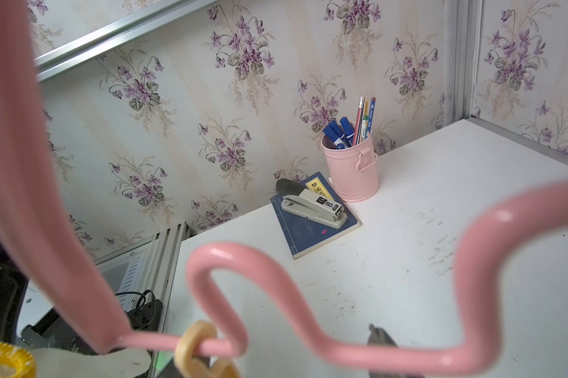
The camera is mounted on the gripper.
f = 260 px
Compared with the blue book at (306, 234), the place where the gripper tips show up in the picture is lower.
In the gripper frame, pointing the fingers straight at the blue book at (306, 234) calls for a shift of 3.7 cm to the right and 19.0 cm down.
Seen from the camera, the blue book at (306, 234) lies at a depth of 48.0 cm.
